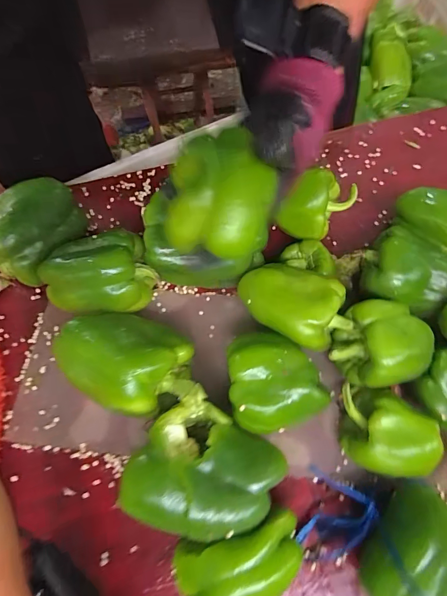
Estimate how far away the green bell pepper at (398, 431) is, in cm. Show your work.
Edge pixels: (338, 432), (441, 432)
True size ≈ 9.5 cm
Apparent size = 441 - 338 = 103 px
Focal length ≈ 330 px
Depth = focal length × true size / apparent size = 330 × 9.5 / 103 = 30.4 cm
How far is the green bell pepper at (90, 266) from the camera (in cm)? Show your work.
Edge pixels: (37, 274), (157, 274)
True size ≈ 12.5 cm
Apparent size = 157 - 37 = 120 px
Depth = focal length × true size / apparent size = 330 × 12.5 / 120 = 34.4 cm
